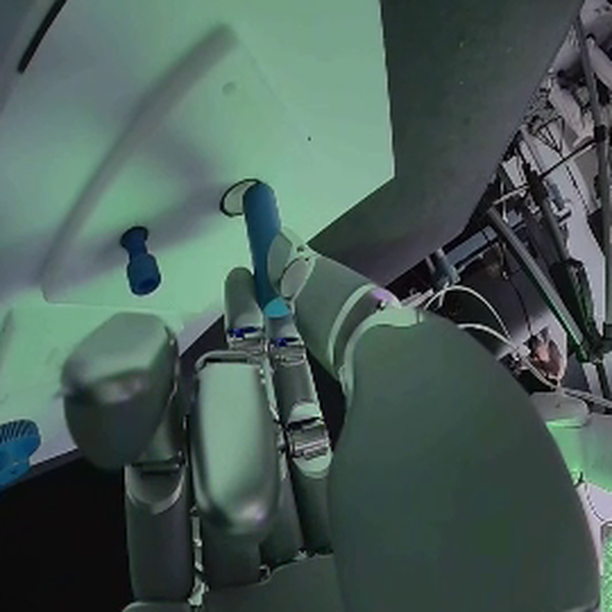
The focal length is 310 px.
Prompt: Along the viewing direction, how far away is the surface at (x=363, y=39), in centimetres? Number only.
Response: 10.8

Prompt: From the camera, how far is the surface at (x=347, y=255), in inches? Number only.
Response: 13.1

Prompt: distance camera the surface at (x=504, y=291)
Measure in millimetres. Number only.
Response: 1282

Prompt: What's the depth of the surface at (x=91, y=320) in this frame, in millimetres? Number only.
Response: 145

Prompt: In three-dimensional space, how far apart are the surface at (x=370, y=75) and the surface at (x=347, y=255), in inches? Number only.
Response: 8.2

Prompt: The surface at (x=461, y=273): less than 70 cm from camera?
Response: Nope

